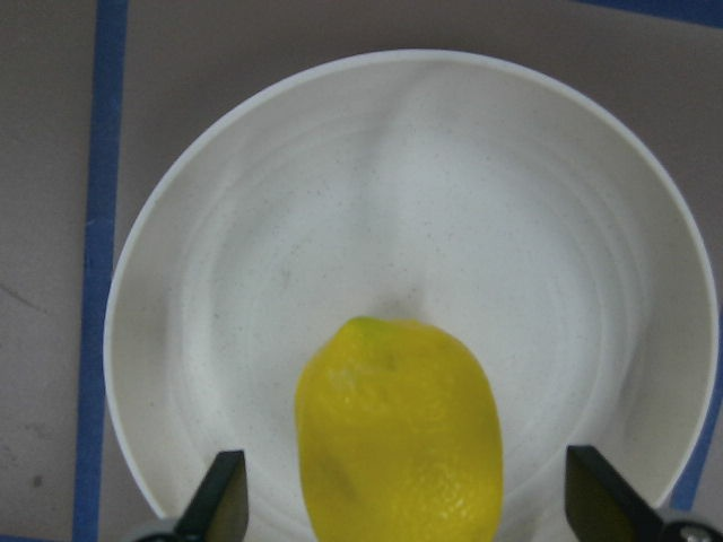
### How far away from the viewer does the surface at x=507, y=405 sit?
About 198 mm.

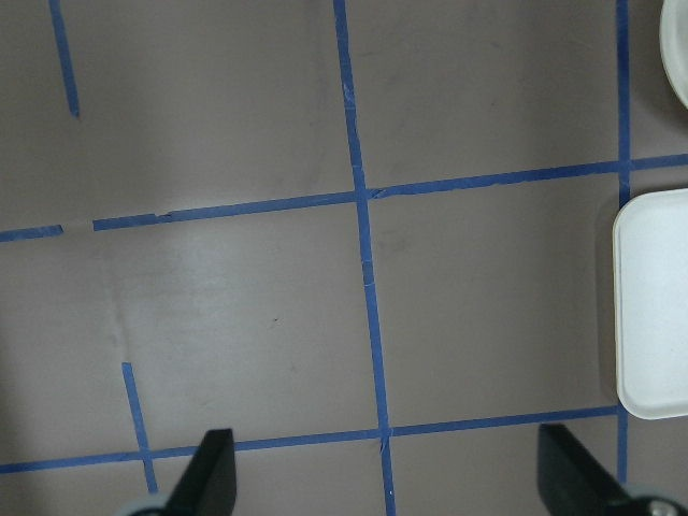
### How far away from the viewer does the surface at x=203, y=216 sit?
About 464 mm.

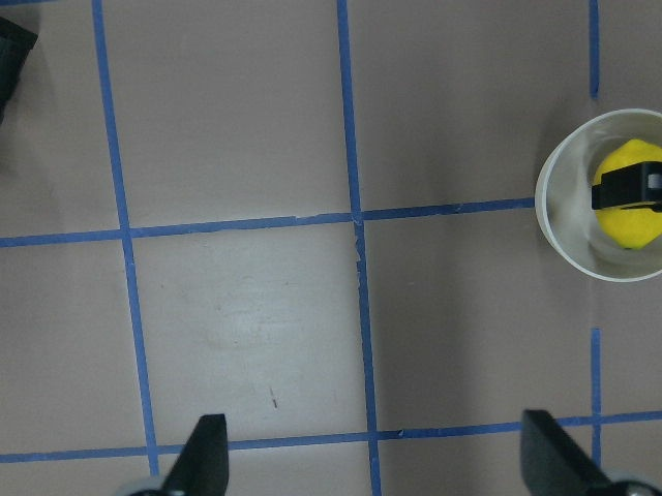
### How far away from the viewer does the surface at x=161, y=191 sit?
About 488 mm.

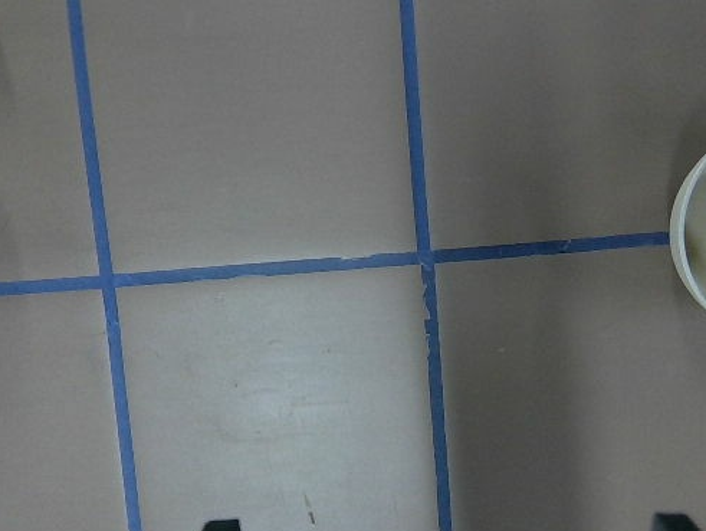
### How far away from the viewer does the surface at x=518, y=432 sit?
About 496 mm.

